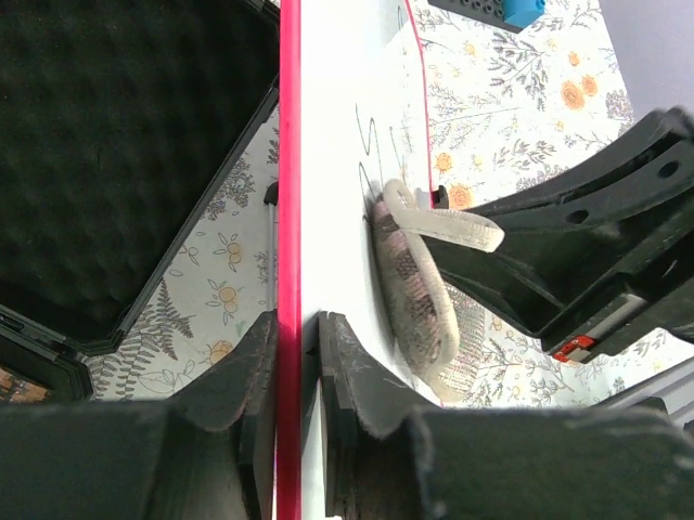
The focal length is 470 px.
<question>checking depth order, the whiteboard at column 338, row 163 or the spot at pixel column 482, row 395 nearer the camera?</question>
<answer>It looks like the whiteboard at column 338, row 163 is nearer.</answer>
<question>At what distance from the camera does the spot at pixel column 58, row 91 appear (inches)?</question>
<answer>Estimated at 8.5 inches.</answer>
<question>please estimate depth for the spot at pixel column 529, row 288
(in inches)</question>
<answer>That's 9.0 inches.</answer>
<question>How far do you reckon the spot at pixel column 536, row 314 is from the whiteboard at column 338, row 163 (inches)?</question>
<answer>Roughly 4.9 inches.</answer>
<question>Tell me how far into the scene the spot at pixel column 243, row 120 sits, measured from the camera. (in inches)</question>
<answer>About 9.0 inches from the camera.</answer>
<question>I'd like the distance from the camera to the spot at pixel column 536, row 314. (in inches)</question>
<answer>It's roughly 9.1 inches from the lens.</answer>
